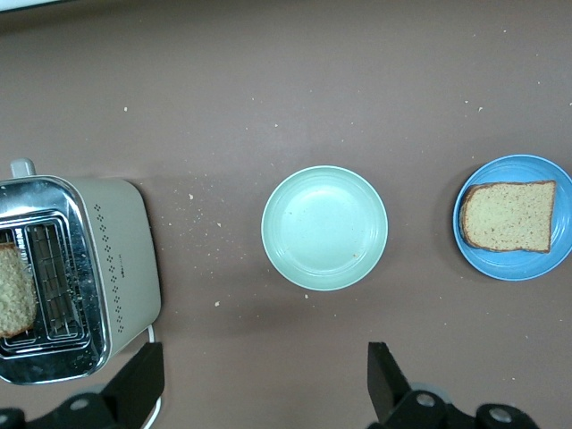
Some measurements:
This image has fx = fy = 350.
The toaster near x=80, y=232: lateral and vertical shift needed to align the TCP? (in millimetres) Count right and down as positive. -232, -25
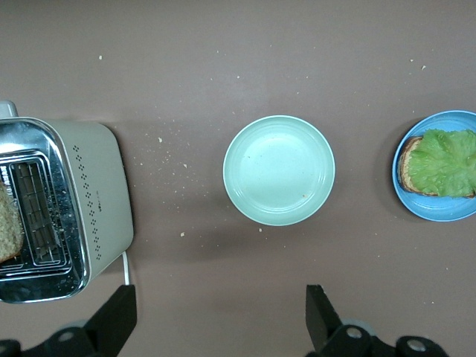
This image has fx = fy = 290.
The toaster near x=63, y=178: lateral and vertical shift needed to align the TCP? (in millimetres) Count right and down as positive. -216, -49
